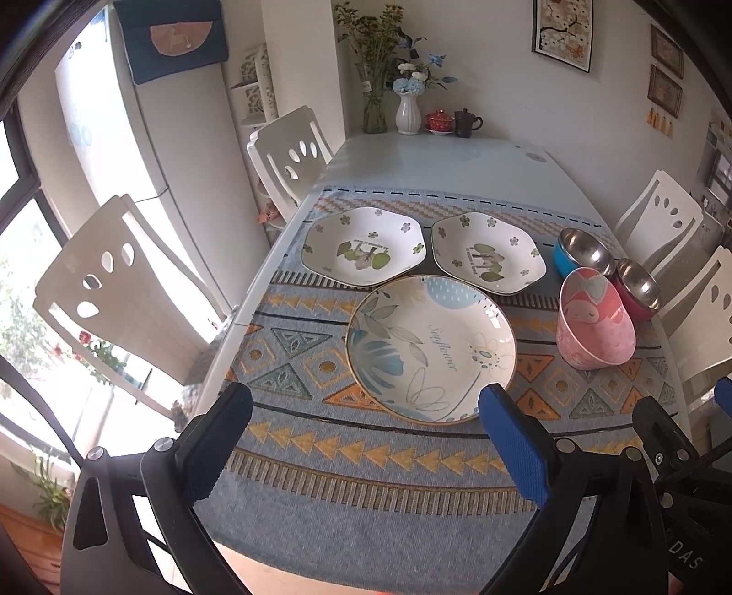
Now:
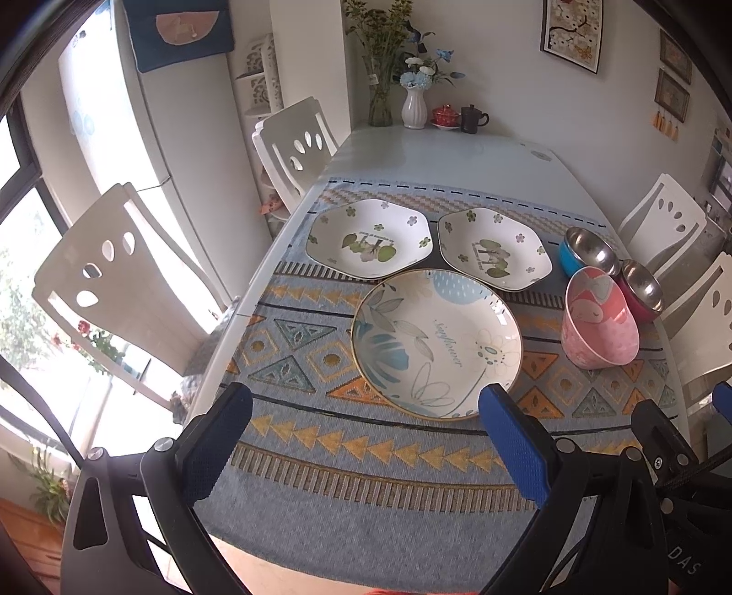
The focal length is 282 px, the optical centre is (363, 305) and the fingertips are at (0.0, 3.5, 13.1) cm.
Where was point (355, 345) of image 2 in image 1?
[350, 352]
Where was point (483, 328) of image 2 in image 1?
[477, 332]
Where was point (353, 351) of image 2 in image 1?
[348, 358]
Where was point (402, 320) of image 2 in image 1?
[396, 326]
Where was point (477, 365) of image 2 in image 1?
[472, 369]
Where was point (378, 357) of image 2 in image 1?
[373, 363]
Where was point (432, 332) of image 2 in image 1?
[426, 338]
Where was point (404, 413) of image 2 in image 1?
[399, 418]
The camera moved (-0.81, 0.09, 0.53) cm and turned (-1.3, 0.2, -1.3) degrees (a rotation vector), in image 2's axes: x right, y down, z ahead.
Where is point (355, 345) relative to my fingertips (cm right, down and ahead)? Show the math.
Same point in image 1: (350, 352)
Lens distortion: small
Without the rotation = (350, 352) rotated by (1.3, -0.2, 1.3) degrees = (348, 345)
Shift in x = 348 - 355 = -7 px, too small to triangulate
Estimated depth ~ 30.3 cm
Right of the camera = (x - centre x) * depth / focal length = (355 - 363) * 30.3 / 282 = -0.9 cm
Down from the camera = (y - centre y) * depth / focal length = (345 - 305) * 30.3 / 282 = 4.3 cm
Offset = (right, down, depth) - fingertips = (-0.9, 4.3, 30.3) - (0.0, 3.5, 13.1) = (-0.9, 0.8, 17.2) cm
If I closed now, would that point be between the fingertips? no
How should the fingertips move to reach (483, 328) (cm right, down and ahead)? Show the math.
Same point in image 1: (477, 332)
Lens distortion: small
Without the rotation = (477, 332) rotated by (1.3, -0.2, 1.3) degrees = (475, 328)
Shift in x = 475 - 483 = -8 px, too small to triangulate
Estimated depth ~ 33.2 cm
Right of the camera ~ 15.2 cm
Down from the camera ~ 2.9 cm
Offset = (right, down, depth) - fingertips = (15.2, 2.9, 33.2) - (0.0, 3.5, 13.1) = (15.2, -0.6, 20.1) cm
If I closed now, would that point be between the fingertips? no
